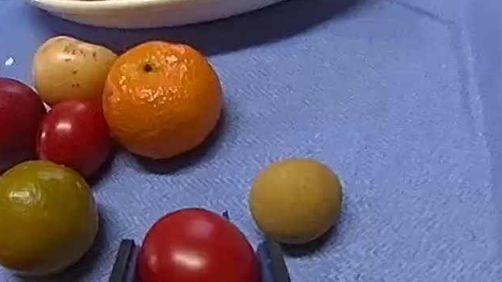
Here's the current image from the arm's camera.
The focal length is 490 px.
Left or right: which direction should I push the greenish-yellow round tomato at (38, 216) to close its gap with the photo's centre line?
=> right
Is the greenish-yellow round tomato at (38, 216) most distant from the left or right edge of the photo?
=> right
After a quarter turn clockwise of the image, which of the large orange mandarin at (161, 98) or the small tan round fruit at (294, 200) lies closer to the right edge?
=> the large orange mandarin
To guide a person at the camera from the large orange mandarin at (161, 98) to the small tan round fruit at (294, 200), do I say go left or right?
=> right
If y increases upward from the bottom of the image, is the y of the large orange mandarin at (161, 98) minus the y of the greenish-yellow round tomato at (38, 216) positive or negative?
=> positive
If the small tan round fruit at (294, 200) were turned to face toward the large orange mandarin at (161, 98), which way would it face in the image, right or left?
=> left
